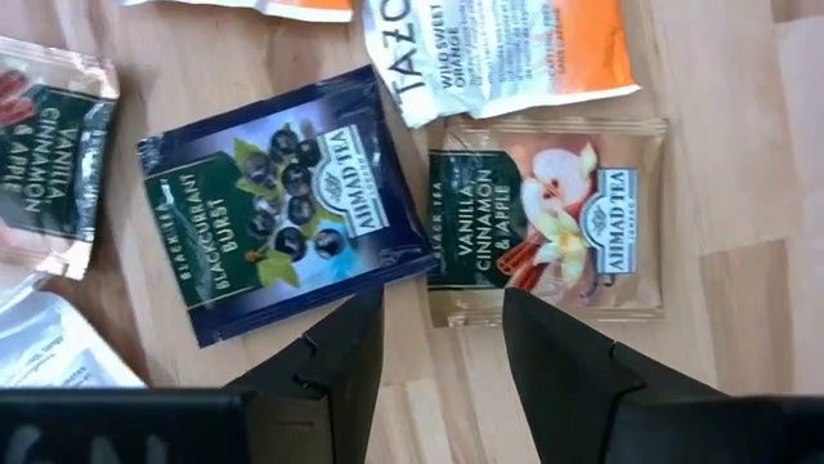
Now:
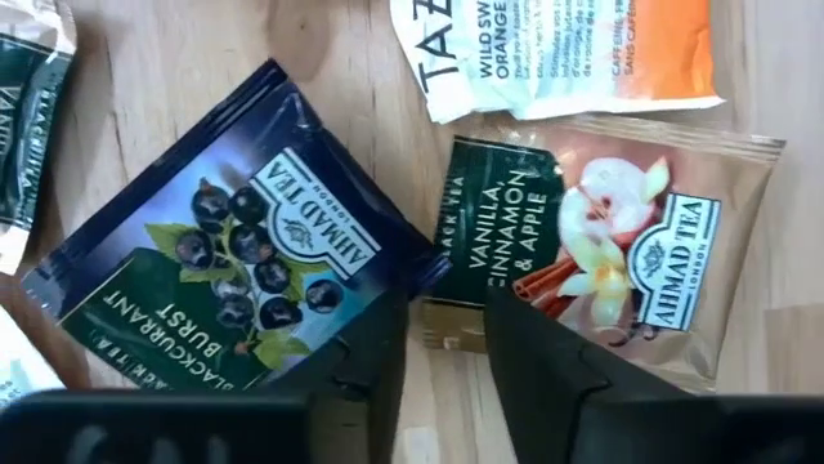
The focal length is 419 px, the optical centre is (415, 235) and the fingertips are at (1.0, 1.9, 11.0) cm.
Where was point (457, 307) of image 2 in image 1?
[454, 291]
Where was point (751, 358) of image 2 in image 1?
[690, 290]
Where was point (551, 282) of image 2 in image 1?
[527, 255]
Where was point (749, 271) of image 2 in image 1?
[667, 219]
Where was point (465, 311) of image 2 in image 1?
[461, 293]
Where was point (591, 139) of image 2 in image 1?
[533, 137]
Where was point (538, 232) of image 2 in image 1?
[509, 216]
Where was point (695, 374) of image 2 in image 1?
[650, 308]
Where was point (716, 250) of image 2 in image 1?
[641, 206]
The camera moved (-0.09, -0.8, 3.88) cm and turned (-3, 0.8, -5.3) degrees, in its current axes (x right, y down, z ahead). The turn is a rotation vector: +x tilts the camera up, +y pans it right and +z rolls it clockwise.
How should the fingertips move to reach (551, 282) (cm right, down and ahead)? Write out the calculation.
Same point in image 1: (527, 255)
Lens distortion: small
With the camera's turn undone = (527, 255) rotated by (3, -0.8, 5.3) degrees = (519, 243)
Disparity in y = 243 - 282 = -39 px
Pixels from centre = 243 - 235 = 8 px
Depth = (focal length * move down - pixels from centre * move ahead) / disparity = (419 * (-0.8) - 8 * 3.88) / (-39) = (-335.2 - 31.04) / (-39) = -366.24 / (-39) = 9.4 cm
Right of the camera = (x - centre x) * depth / focal length = (551 - 415) * 9.4 / 419 = 3.1 cm
Down from the camera = (y - centre y) * depth / focal length = (282 - 235) * 9.4 / 419 = 1.1 cm
Offset = (right, down, depth) - fingertips = (3.1, 1.1, 9.4) - (1.0, 1.9, 11.0) = (2.1, -0.8, -1.6) cm
Between the fingers? maybe
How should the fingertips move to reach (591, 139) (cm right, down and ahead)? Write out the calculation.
Same point in image 1: (533, 137)
Lens distortion: small
With the camera's turn undone = (533, 137) rotated by (3, -0.8, 5.3) degrees = (538, 125)
Disparity in x = 538 - 591 = -53 px
Pixels from centre = 538 - 415 = 123 px
Depth = (focal length * move right - pixels from centre * move ahead) / disparity = (419 * (-0.09) - 123 * 3.88) / (-53) = (-37.71 - 477.24) / (-53) = -514.95 / (-53) = 9.7 cm
Right of the camera = (x - centre x) * depth / focal length = (591 - 415) * 9.7 / 419 = 4.1 cm
Down from the camera = (y - centre y) * depth / focal length = (139 - 235) * 9.7 / 419 = -2.2 cm
Offset = (right, down, depth) - fingertips = (4.1, -2.2, 9.7) - (1.0, 1.9, 11.0) = (3.1, -4.1, -1.3) cm
Between the fingers? no
